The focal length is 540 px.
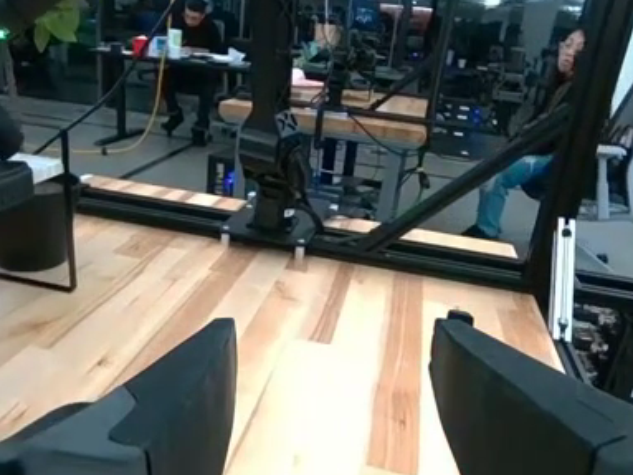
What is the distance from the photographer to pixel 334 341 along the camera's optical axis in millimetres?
552

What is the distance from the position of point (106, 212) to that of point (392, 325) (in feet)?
1.552

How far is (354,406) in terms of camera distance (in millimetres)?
461

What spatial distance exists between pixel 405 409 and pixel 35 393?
1.022 ft

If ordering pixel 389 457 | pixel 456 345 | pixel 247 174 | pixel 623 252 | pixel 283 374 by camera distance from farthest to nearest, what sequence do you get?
pixel 623 252, pixel 247 174, pixel 283 374, pixel 389 457, pixel 456 345

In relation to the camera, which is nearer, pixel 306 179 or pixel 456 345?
pixel 456 345

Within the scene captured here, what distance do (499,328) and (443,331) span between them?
560 mm

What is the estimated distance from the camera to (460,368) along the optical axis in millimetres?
92

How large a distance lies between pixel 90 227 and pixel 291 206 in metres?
0.296

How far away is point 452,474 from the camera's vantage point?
40.1cm

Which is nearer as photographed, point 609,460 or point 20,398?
point 609,460

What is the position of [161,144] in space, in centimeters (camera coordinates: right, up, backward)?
(-132.5, 78.5, -450.9)

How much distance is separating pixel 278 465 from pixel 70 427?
0.357 m

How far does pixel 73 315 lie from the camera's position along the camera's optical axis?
53.9cm

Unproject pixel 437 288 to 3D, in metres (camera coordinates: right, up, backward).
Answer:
(0.156, -0.067, -0.706)

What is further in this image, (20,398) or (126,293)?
(126,293)

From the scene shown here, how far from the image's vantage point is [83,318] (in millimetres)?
535

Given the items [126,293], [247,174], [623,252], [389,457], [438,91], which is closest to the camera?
[389,457]

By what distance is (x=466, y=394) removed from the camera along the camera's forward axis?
89mm

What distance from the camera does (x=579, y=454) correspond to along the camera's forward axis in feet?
0.203

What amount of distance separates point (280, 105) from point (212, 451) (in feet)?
2.033

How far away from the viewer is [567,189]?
664mm

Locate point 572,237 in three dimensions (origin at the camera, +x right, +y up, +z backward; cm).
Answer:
(31.0, 0.0, -66.5)
